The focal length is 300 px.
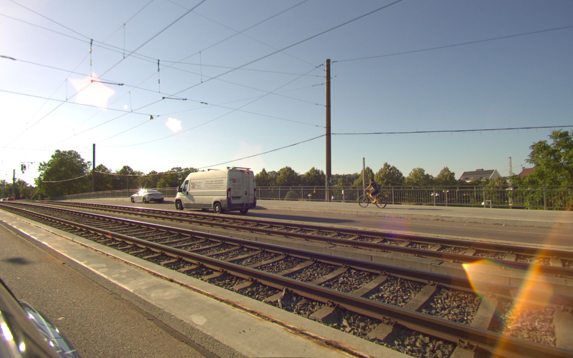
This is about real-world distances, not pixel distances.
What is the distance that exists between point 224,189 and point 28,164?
5875cm

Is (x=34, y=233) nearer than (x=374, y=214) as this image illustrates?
Yes

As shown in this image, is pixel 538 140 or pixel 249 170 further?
pixel 538 140

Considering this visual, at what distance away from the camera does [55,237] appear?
7735 mm

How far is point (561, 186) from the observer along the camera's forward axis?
18068mm

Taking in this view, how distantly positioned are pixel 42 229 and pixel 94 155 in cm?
6250

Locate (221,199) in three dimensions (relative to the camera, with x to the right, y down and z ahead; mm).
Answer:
(-3227, 1111, 15841)

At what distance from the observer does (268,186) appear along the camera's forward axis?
16145mm

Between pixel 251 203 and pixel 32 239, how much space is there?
29.2ft

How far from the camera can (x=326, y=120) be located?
79.2ft

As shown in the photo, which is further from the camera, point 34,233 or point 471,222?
point 471,222

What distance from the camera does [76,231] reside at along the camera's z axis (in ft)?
30.5

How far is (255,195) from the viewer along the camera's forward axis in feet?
50.5

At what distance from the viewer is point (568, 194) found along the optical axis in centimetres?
1810

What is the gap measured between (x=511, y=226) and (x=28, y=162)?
70.5 meters

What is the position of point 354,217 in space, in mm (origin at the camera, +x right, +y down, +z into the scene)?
(3604, 1938, 14828)

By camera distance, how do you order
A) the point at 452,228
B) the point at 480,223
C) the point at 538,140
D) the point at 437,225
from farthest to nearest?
the point at 538,140 → the point at 480,223 → the point at 437,225 → the point at 452,228

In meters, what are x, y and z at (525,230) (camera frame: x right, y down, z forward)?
(8.38, 1.74, 10.22)

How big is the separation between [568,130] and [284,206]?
18.0 m

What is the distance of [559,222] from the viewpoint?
11.3 meters

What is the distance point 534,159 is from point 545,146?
6.16 ft

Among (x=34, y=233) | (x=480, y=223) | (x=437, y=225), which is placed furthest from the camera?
(x=480, y=223)

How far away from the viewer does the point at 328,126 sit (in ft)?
79.1
